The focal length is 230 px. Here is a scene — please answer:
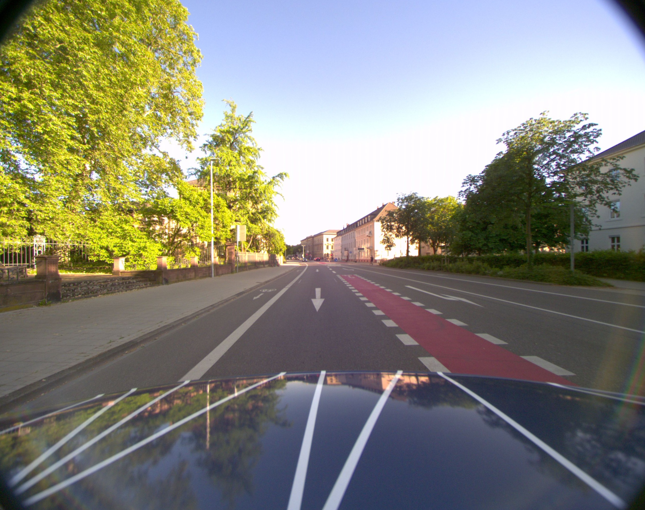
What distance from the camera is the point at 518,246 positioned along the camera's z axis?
25.4m

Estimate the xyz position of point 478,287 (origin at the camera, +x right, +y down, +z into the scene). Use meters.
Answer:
(7.96, 1.53, 11.66)

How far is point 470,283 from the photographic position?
13424 mm

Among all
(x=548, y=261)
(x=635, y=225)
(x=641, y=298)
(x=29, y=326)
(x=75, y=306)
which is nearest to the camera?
(x=29, y=326)

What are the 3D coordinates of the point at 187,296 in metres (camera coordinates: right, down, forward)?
(-5.56, 1.60, 9.21)

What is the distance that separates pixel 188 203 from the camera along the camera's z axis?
16053 millimetres

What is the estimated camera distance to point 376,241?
196ft

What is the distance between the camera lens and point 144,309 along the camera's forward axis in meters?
7.02

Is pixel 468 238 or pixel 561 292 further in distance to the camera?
pixel 468 238

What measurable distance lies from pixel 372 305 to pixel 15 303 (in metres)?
10.1

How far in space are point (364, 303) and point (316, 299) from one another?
1980 millimetres

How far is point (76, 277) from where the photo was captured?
1254cm

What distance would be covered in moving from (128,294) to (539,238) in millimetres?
33888

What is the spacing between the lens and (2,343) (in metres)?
4.30

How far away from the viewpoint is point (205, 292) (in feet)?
34.1

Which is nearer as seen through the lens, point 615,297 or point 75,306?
point 75,306

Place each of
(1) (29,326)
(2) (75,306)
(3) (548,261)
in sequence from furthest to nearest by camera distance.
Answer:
(3) (548,261) > (2) (75,306) > (1) (29,326)

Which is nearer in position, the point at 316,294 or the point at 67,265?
the point at 316,294

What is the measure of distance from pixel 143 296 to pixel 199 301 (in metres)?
2.91

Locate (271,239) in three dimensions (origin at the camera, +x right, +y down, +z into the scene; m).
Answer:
(-9.13, -3.10, 39.66)

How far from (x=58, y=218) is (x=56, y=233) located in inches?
51.1

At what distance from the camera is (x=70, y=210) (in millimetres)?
22928

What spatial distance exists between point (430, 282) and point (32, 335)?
15.8 metres
